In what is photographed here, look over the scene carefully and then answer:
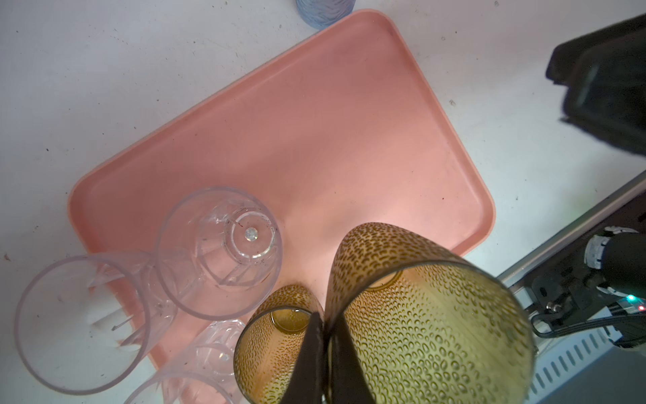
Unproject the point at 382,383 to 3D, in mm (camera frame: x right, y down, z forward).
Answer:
(28, 83, 108)

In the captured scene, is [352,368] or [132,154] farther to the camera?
[132,154]

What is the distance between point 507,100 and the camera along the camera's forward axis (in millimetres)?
259

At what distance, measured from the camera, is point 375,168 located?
0.810 feet

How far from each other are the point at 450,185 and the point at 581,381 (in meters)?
0.256

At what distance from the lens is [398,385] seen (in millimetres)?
106

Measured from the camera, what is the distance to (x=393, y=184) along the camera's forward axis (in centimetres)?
24.8

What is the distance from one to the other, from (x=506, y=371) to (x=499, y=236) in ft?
0.676

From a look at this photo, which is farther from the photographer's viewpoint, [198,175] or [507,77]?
[507,77]

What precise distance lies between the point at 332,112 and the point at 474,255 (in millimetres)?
217

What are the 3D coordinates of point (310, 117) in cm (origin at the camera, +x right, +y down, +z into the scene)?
(-1.5, -8.2, 24.4)

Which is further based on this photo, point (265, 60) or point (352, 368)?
point (265, 60)

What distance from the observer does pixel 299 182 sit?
24.2 cm

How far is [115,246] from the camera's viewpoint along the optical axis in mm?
230

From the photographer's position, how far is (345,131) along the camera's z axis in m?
0.246

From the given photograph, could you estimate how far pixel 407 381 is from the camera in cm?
10.7

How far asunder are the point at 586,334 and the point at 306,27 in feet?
1.479
